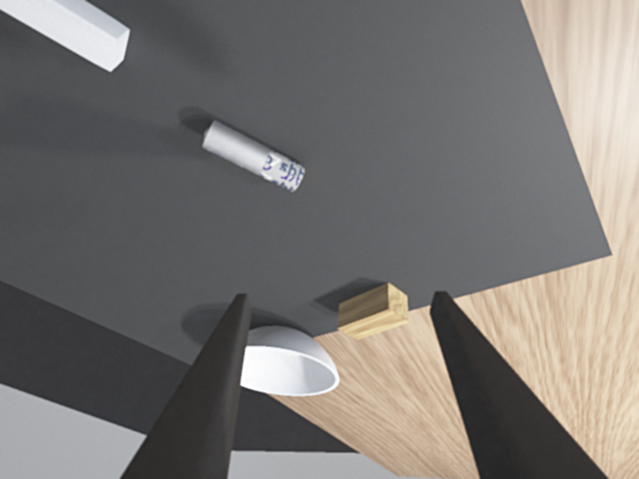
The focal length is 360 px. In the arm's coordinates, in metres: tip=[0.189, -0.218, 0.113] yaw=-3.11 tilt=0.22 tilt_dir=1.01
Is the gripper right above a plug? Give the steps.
Plug: pixel (74, 27)
Going straight down, the gripper lands at: (352, 147)
Error right in the image ~ -0.111 m
Error up in the image ~ 0.054 m
Image right, in the arm's axes = (cos(yaw), sin(yaw)) = (cos(-3.11), sin(-3.11)) = (-1.000, -0.032)
Image up, in the arm's axes = (-sin(yaw), cos(yaw)) = (0.032, -1.000)
Move = error right * image right + error up * image up = -0.111 * (-1.000, -0.032) + 0.054 * (0.032, -1.000) = (0.113, -0.050) m
Goal = tip + move = (0.189, -0.218) + (0.113, -0.050) = (0.302, -0.268) m
Distance to move = sqrt(0.113**2 + (-0.050)**2) = 0.124 m
Lined up (within 0.02 m)? 0.124 >= 0.02, so no
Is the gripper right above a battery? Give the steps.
Battery: pixel (253, 156)
Going straight down, the gripper lands at: (352, 147)
Error right in the image ~ -0.048 m
Error up in the image ~ 0.000 m
Image right, in the arm's axes = (cos(yaw), sin(yaw)) = (cos(-3.11), sin(-3.11)) = (-1.000, -0.032)
Image up, in the arm's axes = (-sin(yaw), cos(yaw)) = (0.032, -1.000)
Move = error right * image right + error up * image up = -0.048 * (-1.000, -0.032) + 0.000 * (0.032, -1.000) = (0.048, 0.002) m
Goal = tip + move = (0.189, -0.218) + (0.048, 0.002) = (0.237, -0.216) m
Distance to move = sqrt(0.048**2 + 0.002**2) = 0.048 m
Lined up (within 0.02 m)? 0.048 >= 0.02, so no
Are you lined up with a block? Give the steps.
Block: pixel (373, 311)
Going straight down, the gripper lands at: (352, 147)
Error right in the image ~ 0.026 m
Error up in the image ~ -0.124 m
Image right, in the arm's axes = (cos(yaw), sin(yaw)) = (cos(-3.11), sin(-3.11)) = (-1.000, -0.032)
Image up, in the arm's axes = (-sin(yaw), cos(yaw)) = (0.032, -1.000)
Move = error right * image right + error up * image up = 0.026 * (-1.000, -0.032) + (-0.124) * (0.032, -1.000) = (-0.030, 0.123) m
Goal = tip + move = (0.189, -0.218) + (-0.030, 0.123) = (0.159, -0.095) m
Distance to move = sqrt((-0.030)**2 + 0.123**2) = 0.127 m
Lined up (within 0.02 m)? 0.127 >= 0.02, so no
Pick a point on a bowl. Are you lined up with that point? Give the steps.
Bowl: pixel (286, 364)
Going straight down, the gripper lands at: (352, 147)
Error right in the image ~ -0.047 m
Error up in the image ~ -0.267 m
Image right, in the arm's axes = (cos(yaw), sin(yaw)) = (cos(-3.11), sin(-3.11)) = (-1.000, -0.032)
Image up, in the arm's axes = (-sin(yaw), cos(yaw)) = (0.032, -1.000)
Move = error right * image right + error up * image up = -0.047 * (-1.000, -0.032) + (-0.267) * (0.032, -1.000) = (0.038, 0.269) m
Goal = tip + move = (0.189, -0.218) + (0.038, 0.269) = (0.227, 0.051) m
Distance to move = sqrt(0.038**2 + 0.269**2) = 0.272 m
Lined up (within 0.02 m)? 0.272 >= 0.02, so no
